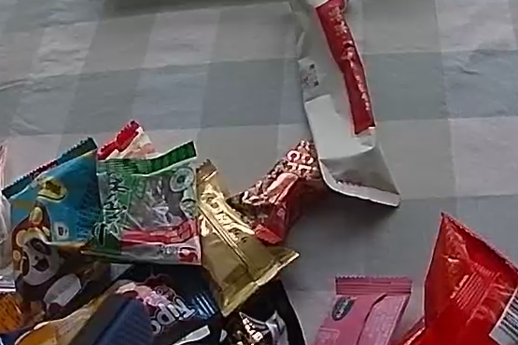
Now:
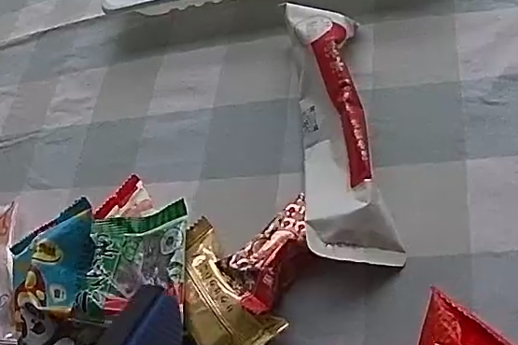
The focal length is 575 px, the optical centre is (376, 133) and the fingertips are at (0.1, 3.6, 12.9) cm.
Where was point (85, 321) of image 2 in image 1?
[99, 253]
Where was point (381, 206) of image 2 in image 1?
[381, 151]
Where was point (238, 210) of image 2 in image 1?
[238, 155]
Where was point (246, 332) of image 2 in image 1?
[259, 262]
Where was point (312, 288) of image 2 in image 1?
[314, 225]
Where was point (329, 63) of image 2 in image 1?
[334, 26]
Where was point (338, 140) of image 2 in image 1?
[340, 94]
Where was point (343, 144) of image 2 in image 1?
[346, 97]
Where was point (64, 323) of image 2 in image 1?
[74, 257]
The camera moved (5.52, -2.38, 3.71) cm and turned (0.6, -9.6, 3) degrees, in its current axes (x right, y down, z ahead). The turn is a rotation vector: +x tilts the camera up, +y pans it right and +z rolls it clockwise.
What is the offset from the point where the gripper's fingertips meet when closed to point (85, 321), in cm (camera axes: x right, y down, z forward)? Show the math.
Same point in image 1: (99, 253)
Lens distortion: too large to triangulate
Depth ≈ 26.0 cm
Right of the camera ≈ -15.2 cm
Down from the camera ≈ 9.8 cm
From the fingertips = (right, down, depth) − fingertips = (-15.2, 9.8, 26.0) − (0.1, 3.6, 12.9) = (-15.3, 6.2, 13.1) cm
Between the fingers? no
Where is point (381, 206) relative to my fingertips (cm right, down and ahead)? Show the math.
Same point in image 1: (381, 151)
Lens distortion: small
With the camera's turn undone = (381, 151) rotated by (-0.6, 9.6, -3) degrees = (480, 155)
Shift in x = 480 − 381 = 99 px
Pixels from centre = 480 − 376 = 104 px
Depth = (focal length × move right − pixels from centre × move ahead) / shift = (575 × 5.52 − 104 × 3.71) / 99 = (3174 − 385.84) / 99 = 2788.16 / 99 = 28.2 cm
Right of the camera = (x − centre x) × depth / focal length = (381 − 376) × 28.2 / 575 = 0.2 cm
Down from the camera = (y − centre y) × depth / focal length = (206 − 133) × 28.2 / 575 = 3.6 cm
From the fingertips = (right, down, depth) − fingertips = (0.2, 3.6, 28.2) − (0.1, 3.6, 12.9) = (0.1, 0.0, 15.3) cm
Between the fingers? no
